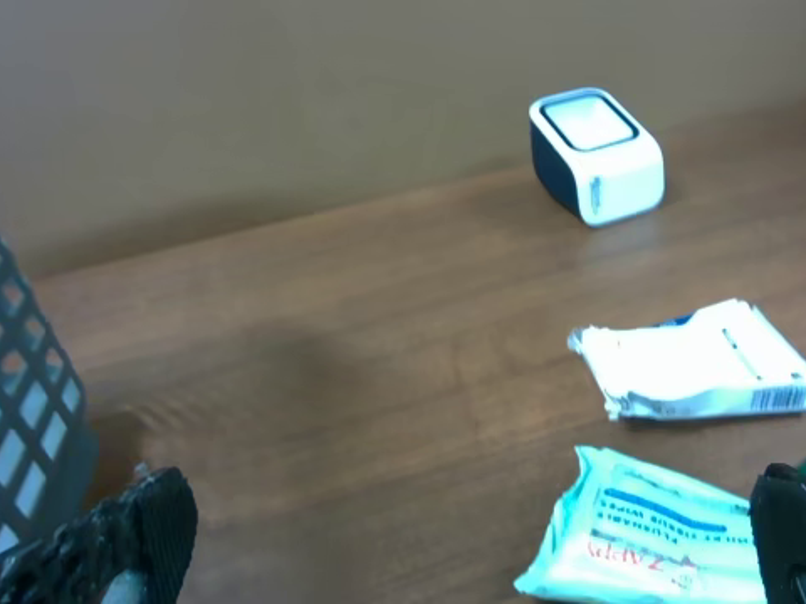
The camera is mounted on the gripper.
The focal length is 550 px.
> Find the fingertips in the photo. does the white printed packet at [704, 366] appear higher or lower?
higher
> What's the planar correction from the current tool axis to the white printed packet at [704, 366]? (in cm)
right by 13.0 centimetres / down by 9.7 centimetres
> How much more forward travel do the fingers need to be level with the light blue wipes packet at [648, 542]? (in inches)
about 3.1 inches
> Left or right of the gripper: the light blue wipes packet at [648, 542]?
right
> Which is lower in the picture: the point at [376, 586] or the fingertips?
the point at [376, 586]
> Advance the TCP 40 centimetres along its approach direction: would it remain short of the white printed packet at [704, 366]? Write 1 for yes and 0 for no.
0
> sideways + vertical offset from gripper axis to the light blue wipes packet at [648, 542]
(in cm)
right by 6.8 centimetres / down by 10.6 centimetres
